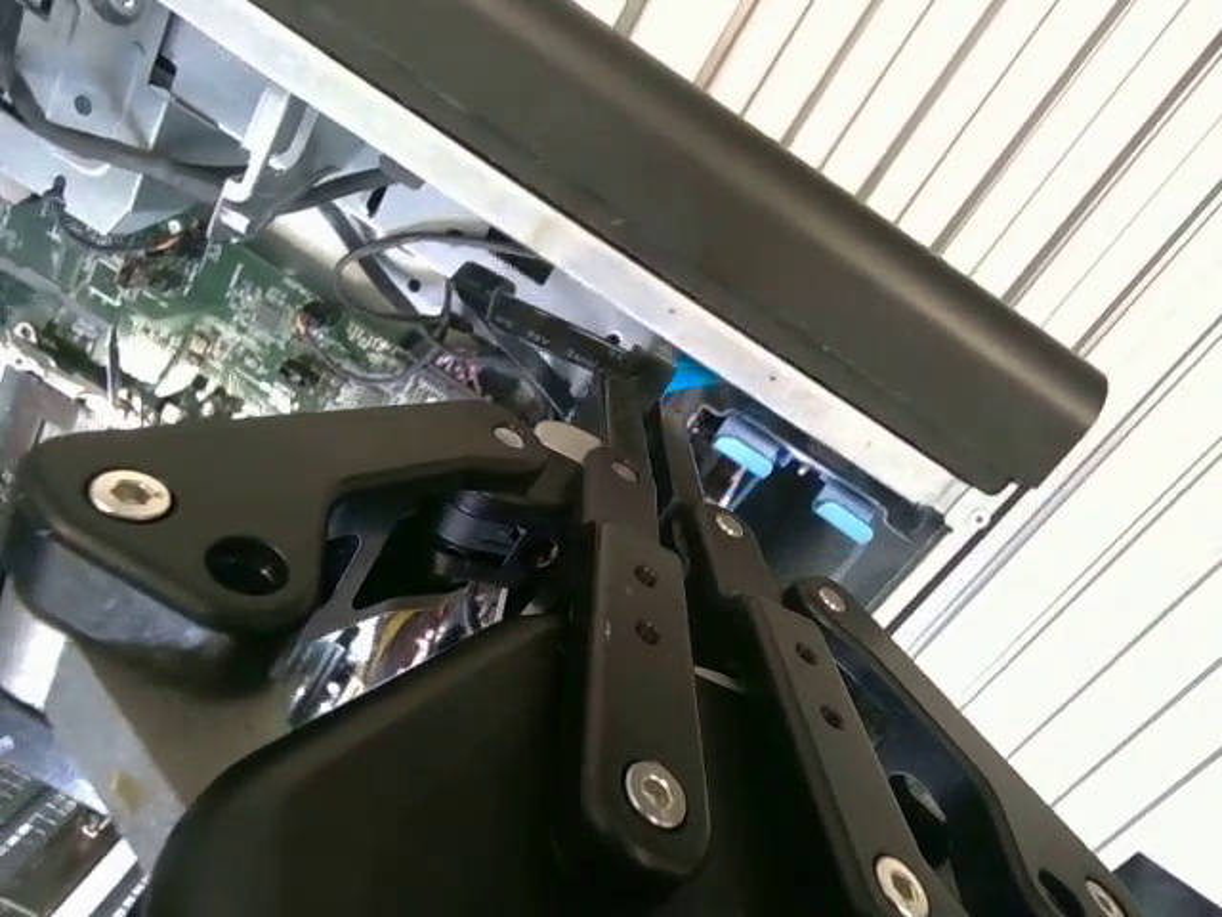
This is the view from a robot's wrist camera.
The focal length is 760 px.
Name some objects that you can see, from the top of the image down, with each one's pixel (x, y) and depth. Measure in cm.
black cable: [371, 180], 23.0 cm
black cable: [203, 182], 21.8 cm
black cable: [344, 230], 33.6 cm
black cable: [401, 237], 24.6 cm
black cable: [142, 241], 34.3 cm
green circuit board: [228, 314], 35.1 cm

